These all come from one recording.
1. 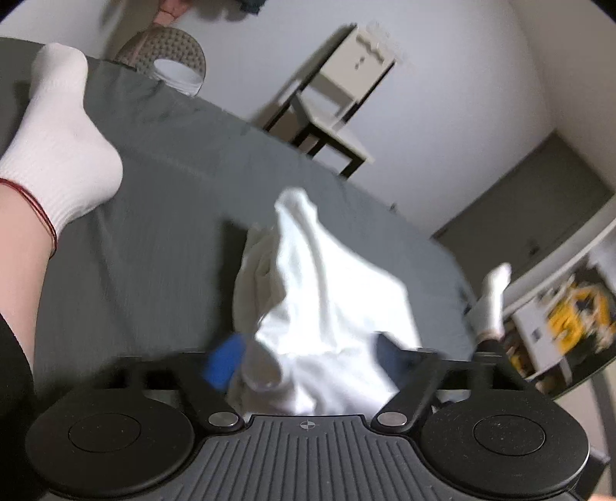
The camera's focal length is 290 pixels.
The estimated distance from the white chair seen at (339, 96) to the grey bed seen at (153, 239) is 157.1 cm.
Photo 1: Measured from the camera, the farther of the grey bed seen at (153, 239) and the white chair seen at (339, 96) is the white chair.
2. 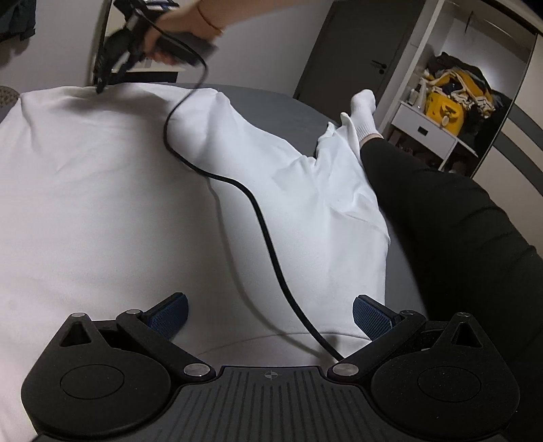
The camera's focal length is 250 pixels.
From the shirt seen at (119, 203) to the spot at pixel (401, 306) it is 26.9 cm.
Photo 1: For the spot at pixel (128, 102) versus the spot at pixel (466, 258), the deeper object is the spot at pixel (466, 258).
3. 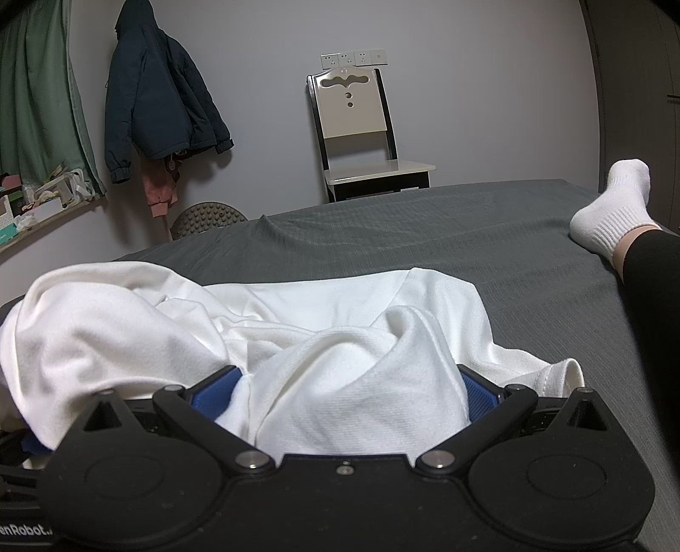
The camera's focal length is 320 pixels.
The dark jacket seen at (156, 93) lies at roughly 88.5 cm from the camera.
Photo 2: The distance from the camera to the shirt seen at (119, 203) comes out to 18.0 cm.
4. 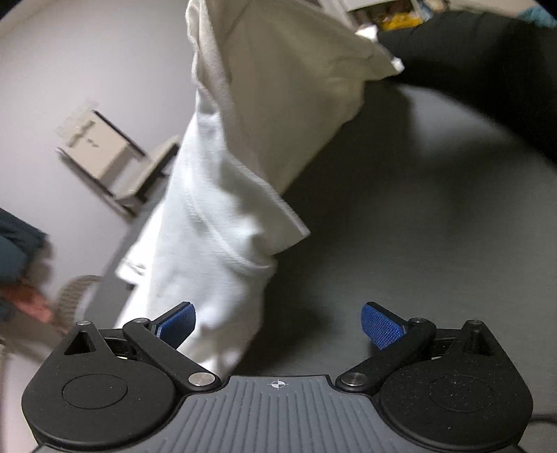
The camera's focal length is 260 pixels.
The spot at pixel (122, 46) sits 114.8 cm from the camera.
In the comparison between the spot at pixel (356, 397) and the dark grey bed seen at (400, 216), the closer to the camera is the spot at pixel (356, 397).
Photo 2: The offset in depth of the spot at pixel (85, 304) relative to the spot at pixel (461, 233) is -12.4 cm.
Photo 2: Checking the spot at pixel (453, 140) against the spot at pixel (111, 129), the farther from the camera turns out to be the spot at pixel (453, 140).
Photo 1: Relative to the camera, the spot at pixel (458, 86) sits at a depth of 147.5 cm.
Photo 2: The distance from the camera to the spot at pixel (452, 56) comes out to 108.0 cm.
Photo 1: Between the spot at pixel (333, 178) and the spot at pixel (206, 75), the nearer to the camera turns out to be the spot at pixel (333, 178).
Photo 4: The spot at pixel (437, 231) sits 17.0 cm from the camera.
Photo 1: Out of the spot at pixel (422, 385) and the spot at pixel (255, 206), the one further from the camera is the spot at pixel (255, 206).
